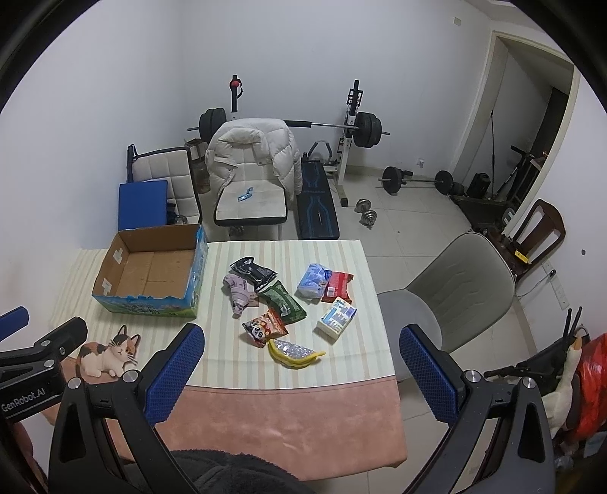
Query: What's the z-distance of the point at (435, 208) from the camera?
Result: Around 226.1 cm.
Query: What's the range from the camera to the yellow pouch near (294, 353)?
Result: Around 52.7 cm.
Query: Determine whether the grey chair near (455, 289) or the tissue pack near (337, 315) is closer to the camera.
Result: The tissue pack.
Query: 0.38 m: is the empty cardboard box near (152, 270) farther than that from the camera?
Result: Yep.
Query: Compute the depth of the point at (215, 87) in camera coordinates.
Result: Around 160.6 cm.
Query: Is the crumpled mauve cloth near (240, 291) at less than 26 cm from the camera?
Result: Nope.
